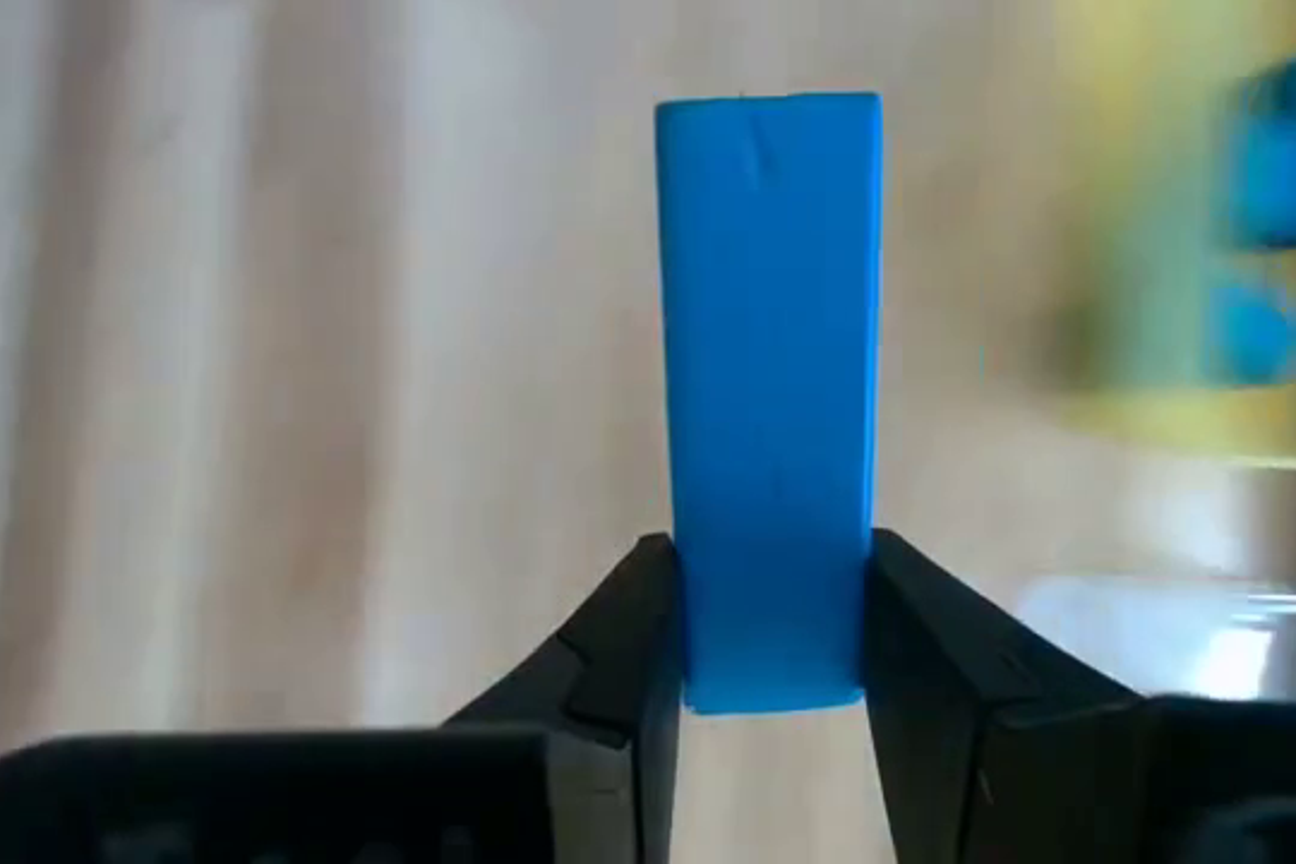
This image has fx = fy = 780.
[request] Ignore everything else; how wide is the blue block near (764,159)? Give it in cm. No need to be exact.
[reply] 2 cm.
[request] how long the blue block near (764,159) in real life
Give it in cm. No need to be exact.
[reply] 7 cm.
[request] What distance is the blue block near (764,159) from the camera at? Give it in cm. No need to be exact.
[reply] 8 cm.
